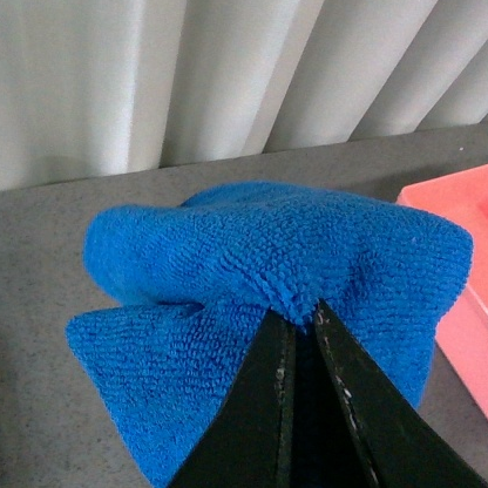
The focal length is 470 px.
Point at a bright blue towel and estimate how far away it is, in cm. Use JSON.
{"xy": [195, 270], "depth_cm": 11.7}
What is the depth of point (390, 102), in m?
0.754
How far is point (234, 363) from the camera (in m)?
0.103
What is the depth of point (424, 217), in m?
0.134
